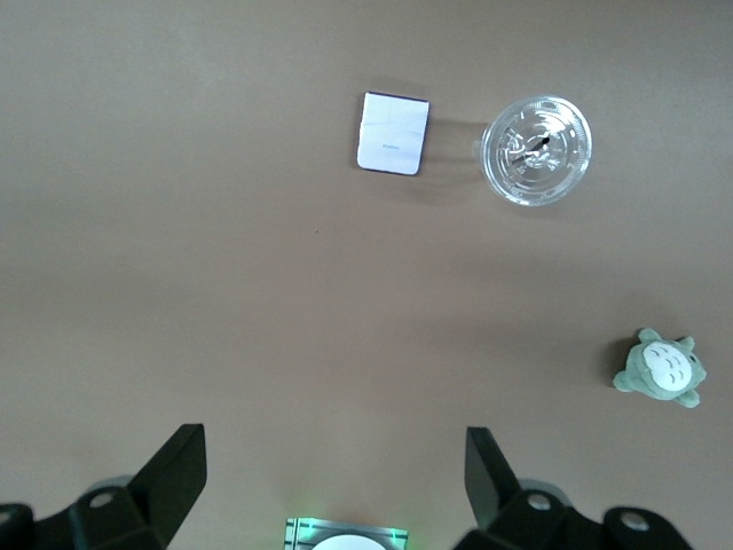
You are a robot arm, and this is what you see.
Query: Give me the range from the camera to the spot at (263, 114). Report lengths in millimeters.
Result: Approx. 532 mm
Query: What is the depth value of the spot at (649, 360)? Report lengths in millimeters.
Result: Approx. 562 mm
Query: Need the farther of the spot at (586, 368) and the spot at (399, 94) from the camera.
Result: The spot at (586, 368)
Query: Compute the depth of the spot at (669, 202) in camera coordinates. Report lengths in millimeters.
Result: Approx. 556 mm
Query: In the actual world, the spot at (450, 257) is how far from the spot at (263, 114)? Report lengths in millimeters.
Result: Approx. 293 mm
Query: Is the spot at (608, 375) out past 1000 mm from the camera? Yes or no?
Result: No
